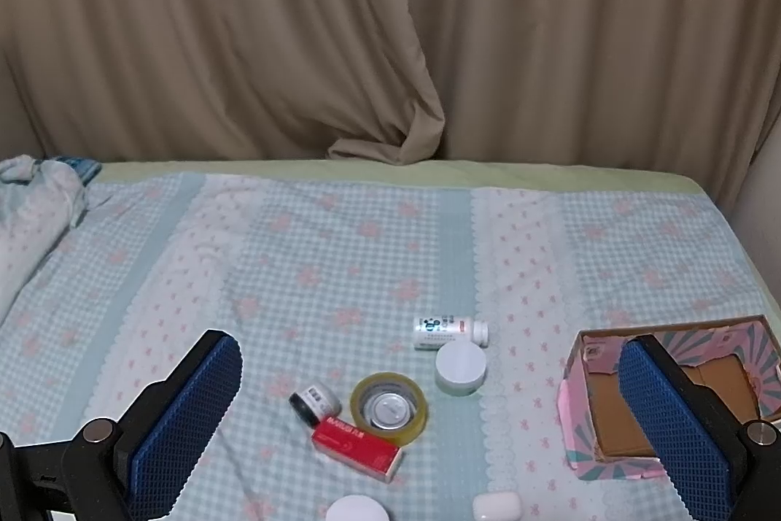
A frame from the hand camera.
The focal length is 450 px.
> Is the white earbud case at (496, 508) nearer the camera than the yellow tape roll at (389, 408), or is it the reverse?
the white earbud case
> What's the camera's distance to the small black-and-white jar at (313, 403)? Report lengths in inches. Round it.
21 in
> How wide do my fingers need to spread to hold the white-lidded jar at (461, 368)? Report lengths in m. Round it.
0.07 m
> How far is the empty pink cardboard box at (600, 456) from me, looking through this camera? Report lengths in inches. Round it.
17 in
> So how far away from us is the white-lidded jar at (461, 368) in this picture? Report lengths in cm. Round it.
60 cm
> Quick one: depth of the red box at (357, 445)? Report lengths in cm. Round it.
49 cm
